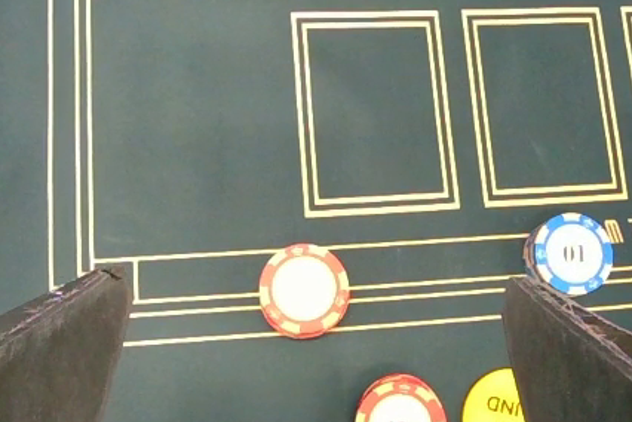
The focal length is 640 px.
Prompt: What is the depth value of the red chip?
Response: ~27.9 cm.

Prompt: Does the red chip measure wider than 2 cm across? Answer yes or no.
Response: Yes.

